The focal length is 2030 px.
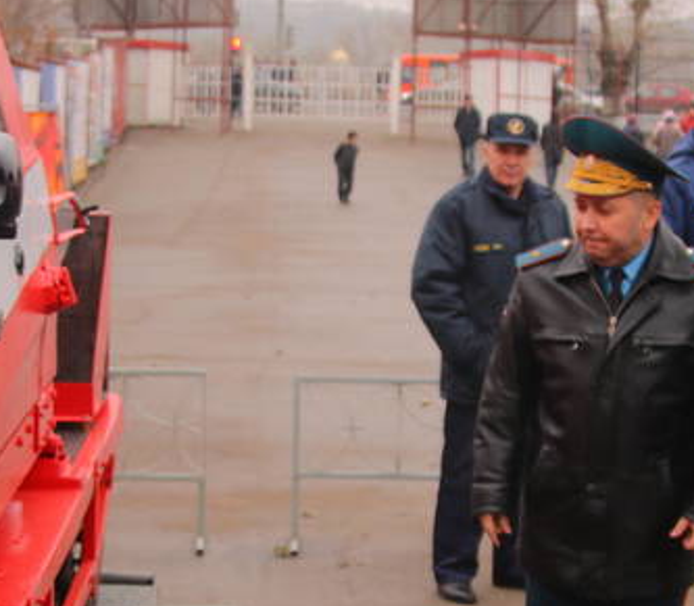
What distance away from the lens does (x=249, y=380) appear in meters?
15.7

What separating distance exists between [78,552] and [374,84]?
54.6m

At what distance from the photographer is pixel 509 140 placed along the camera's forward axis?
888 cm

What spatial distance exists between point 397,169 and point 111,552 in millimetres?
33336

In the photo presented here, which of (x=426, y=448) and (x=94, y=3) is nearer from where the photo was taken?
(x=426, y=448)

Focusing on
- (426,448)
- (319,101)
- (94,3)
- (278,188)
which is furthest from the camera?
(319,101)

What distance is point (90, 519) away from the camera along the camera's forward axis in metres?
5.61

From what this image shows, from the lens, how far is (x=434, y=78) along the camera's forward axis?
53875 mm

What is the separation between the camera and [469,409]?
8.99 m

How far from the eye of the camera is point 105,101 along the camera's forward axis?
4350 centimetres

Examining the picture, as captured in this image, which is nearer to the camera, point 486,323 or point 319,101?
point 486,323

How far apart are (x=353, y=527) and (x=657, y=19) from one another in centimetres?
4915

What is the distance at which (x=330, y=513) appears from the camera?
1085 cm

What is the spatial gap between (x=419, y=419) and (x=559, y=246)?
5524mm

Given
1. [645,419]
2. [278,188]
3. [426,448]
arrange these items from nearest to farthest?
[645,419] < [426,448] < [278,188]

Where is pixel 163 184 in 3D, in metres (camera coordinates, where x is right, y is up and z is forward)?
(-3.37, 2.18, 37.41)

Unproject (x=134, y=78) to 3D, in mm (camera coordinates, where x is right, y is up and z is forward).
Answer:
(-5196, 5496, 49922)

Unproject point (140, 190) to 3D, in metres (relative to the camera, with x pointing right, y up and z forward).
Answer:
(-3.66, 1.99, 36.18)

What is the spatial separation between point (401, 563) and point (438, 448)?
1.93 m

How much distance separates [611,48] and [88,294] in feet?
173

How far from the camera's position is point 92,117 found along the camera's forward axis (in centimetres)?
3975

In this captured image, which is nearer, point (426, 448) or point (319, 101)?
point (426, 448)

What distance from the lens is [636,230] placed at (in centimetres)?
569
